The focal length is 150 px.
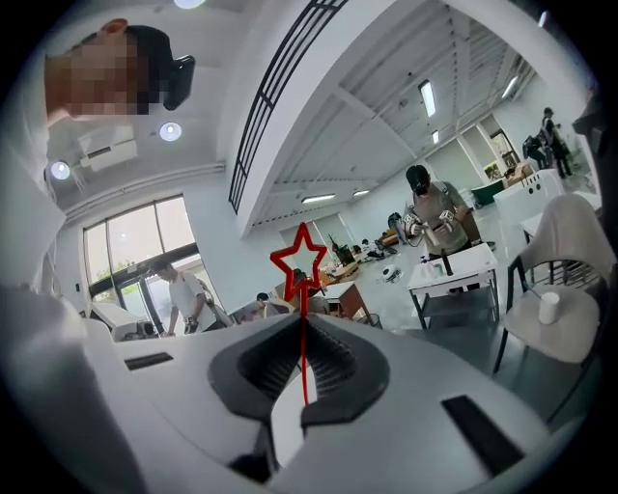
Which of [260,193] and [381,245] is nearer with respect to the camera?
[260,193]

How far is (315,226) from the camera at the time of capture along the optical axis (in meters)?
5.239

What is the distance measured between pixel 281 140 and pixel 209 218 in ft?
10.336

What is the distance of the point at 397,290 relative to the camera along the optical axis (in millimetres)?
2337

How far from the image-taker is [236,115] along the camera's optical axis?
2.365 m

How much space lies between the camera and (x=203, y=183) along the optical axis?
3.586 m

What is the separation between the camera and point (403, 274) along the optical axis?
2772mm

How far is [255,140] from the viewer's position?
211.0cm

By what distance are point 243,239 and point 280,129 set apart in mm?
3081

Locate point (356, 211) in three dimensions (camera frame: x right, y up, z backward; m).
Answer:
(2.144, 1.267, -6.137)

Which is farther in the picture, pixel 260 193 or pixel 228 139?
pixel 228 139

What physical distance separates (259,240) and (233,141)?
2.734 m

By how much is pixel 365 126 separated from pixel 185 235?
4774mm

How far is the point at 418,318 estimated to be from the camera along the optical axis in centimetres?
140.9

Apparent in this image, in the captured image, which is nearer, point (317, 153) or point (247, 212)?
point (317, 153)

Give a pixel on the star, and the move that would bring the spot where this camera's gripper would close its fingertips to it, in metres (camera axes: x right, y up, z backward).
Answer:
(301, 263), offset (-0.195, -0.700, -4.518)

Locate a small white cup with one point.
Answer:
[549,307]

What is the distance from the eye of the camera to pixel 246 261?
12.092 ft

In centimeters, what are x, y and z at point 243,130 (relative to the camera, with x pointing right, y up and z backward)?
(-117.7, 201.9, -216.3)
